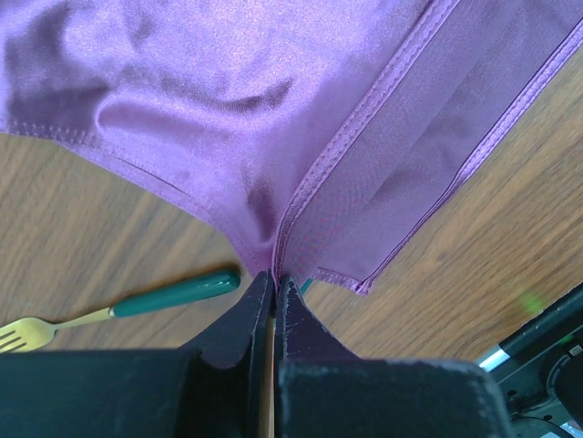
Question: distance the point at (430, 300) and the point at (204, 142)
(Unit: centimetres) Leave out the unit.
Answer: 16.4

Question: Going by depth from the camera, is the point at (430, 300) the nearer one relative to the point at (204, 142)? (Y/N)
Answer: N

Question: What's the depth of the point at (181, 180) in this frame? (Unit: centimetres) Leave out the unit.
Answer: 18.6

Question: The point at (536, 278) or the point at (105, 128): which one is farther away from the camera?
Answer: point at (536, 278)

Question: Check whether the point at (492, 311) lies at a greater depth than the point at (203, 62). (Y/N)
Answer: Y

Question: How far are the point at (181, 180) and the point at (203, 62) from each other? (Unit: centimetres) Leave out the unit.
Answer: 6.0

